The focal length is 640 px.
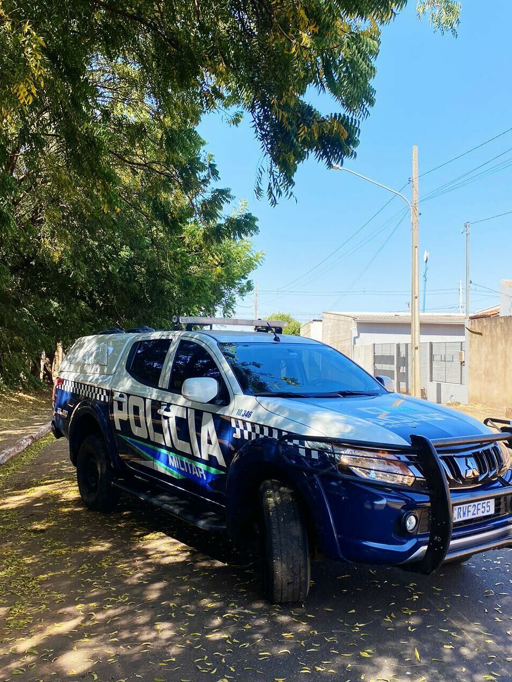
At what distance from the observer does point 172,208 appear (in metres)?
17.2

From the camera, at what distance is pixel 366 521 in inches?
153

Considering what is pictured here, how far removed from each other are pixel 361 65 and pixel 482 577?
463cm

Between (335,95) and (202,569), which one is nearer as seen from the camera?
(202,569)

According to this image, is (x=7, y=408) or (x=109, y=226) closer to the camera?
(x=109, y=226)

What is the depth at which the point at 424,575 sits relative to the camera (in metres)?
4.97

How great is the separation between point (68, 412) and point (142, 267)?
14467 millimetres

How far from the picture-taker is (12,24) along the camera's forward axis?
5095 mm

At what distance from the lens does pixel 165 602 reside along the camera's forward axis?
4482 millimetres

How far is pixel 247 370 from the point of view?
521 cm

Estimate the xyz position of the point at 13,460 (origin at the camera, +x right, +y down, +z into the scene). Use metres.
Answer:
(-4.25, 2.09, 11.10)

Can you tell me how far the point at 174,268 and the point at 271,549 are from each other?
58.5ft

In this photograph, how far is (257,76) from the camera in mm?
6118

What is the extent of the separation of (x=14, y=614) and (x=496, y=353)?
1713cm

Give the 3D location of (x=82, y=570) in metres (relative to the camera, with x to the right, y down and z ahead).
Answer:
(-1.40, 1.84, 5.14)

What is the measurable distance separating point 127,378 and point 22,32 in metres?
3.30

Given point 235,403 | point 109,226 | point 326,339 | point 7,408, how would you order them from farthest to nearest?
point 326,339, point 7,408, point 109,226, point 235,403

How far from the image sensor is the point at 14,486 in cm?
864

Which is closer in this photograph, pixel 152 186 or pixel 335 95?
pixel 335 95

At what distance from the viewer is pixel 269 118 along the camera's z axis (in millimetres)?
6238

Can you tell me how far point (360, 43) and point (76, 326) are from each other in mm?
15998

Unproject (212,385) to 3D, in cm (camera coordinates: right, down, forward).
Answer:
(-34, 34, 486)

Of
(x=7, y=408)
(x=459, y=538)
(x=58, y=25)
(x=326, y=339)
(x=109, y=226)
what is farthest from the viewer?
(x=326, y=339)
